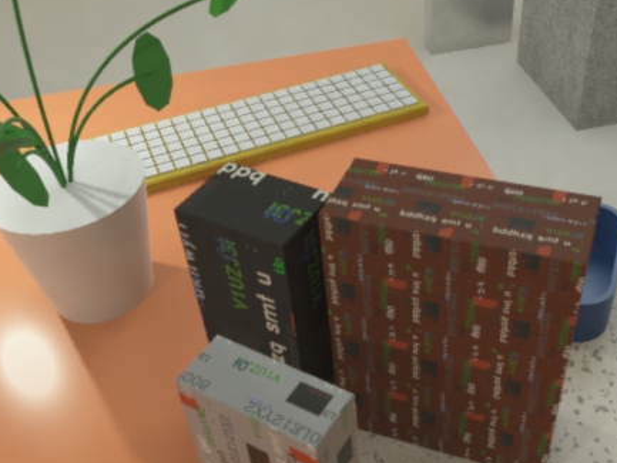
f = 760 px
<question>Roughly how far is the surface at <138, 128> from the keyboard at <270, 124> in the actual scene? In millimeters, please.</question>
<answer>roughly 161 mm</answer>
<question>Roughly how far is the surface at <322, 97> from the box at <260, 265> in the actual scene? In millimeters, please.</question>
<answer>roughly 490 mm</answer>
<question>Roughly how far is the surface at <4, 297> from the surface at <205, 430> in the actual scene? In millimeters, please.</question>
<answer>roughly 397 mm</answer>
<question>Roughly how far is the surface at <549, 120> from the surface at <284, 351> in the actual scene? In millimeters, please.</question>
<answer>roughly 1745 mm</answer>
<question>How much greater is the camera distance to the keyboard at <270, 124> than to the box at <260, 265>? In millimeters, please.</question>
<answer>roughly 411 mm</answer>
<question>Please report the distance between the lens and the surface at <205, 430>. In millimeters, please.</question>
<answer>roughly 422 mm</answer>
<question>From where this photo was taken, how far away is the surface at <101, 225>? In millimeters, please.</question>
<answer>roughly 620 mm</answer>
